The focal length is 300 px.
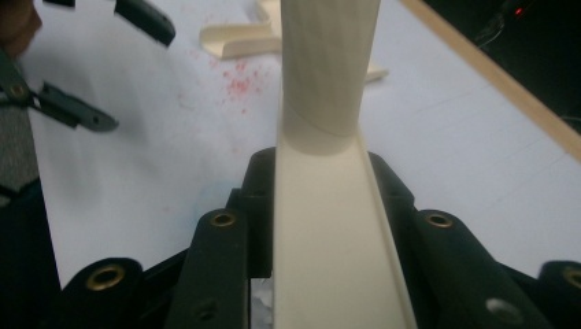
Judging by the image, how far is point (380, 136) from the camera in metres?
0.294

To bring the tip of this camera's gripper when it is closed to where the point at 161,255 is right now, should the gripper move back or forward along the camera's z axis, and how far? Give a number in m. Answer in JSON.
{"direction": "forward", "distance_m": 0.077}

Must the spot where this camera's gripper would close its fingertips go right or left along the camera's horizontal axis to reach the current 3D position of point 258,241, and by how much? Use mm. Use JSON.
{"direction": "left", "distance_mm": 17}

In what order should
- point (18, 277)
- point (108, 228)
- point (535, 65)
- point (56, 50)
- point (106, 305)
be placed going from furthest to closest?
point (535, 65)
point (56, 50)
point (18, 277)
point (108, 228)
point (106, 305)

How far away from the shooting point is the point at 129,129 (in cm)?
23.5

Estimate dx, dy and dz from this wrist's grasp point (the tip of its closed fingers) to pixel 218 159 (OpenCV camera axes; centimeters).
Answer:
(-6.6, -1.0, 12.6)

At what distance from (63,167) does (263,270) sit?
20.2 cm

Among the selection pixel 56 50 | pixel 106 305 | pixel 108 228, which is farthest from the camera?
pixel 56 50

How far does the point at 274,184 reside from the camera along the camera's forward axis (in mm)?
85

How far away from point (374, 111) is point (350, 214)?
255 millimetres

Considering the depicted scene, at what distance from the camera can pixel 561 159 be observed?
34.0cm

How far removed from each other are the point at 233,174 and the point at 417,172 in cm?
17.0

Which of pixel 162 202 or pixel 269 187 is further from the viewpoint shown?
pixel 162 202

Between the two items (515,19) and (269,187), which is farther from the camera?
(515,19)

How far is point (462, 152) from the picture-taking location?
308 mm

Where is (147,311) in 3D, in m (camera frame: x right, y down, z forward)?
(-0.029, 0.030, 0.061)

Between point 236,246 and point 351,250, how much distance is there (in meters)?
0.027

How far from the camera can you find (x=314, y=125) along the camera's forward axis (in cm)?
9.2

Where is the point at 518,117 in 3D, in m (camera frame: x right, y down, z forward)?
(0.286, -0.059, 0.369)

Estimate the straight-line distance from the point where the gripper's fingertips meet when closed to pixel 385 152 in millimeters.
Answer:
190

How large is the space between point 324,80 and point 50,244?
0.260 m

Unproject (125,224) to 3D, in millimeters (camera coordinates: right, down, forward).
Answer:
(-109, 40, 195)

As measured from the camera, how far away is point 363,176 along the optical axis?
8.7 centimetres

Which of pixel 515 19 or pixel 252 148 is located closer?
pixel 252 148

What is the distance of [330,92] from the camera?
0.273ft

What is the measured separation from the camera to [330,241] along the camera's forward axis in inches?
2.86

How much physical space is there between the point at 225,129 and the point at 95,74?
0.124 metres
